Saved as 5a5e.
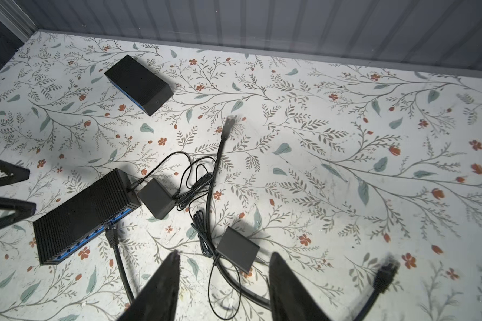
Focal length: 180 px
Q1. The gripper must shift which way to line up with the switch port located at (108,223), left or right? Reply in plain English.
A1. Left, I think.

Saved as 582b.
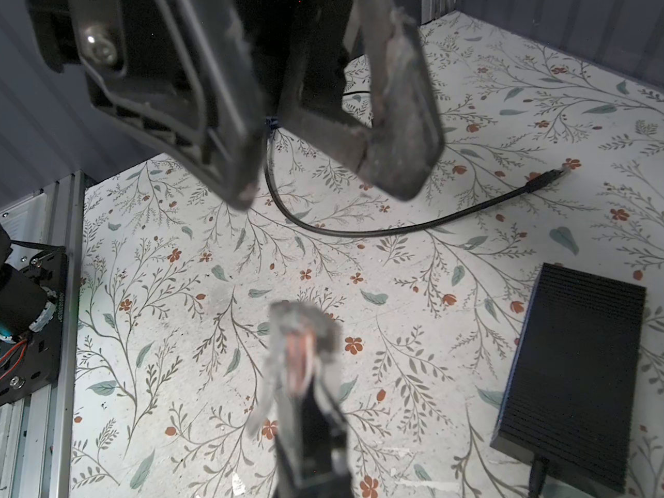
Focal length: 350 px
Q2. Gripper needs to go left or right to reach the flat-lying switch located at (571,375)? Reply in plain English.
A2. The answer is right.

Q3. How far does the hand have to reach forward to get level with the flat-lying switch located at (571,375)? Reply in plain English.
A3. About 4.6 inches.

